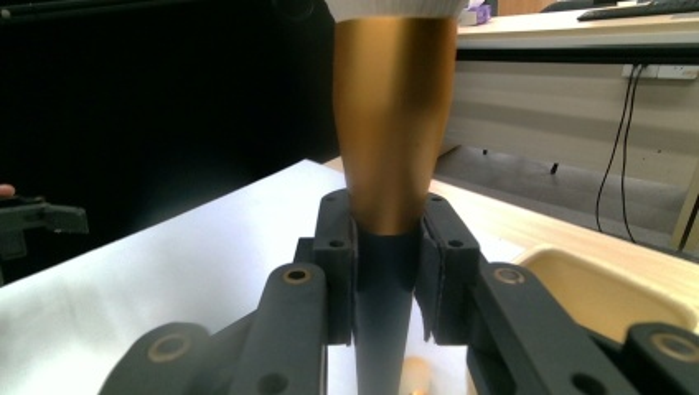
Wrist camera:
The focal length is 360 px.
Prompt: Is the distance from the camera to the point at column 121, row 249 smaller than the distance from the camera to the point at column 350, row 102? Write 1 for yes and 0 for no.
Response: 0

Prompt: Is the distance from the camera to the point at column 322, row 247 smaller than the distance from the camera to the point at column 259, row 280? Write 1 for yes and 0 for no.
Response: 1

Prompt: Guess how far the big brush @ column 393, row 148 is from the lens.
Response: ~0.08 metres.

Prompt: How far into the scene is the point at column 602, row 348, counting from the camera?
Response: ~0.06 metres.

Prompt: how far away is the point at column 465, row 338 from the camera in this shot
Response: ~0.08 metres.

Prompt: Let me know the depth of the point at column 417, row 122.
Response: ~0.07 metres.

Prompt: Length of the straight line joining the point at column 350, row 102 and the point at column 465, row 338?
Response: ~0.06 metres.

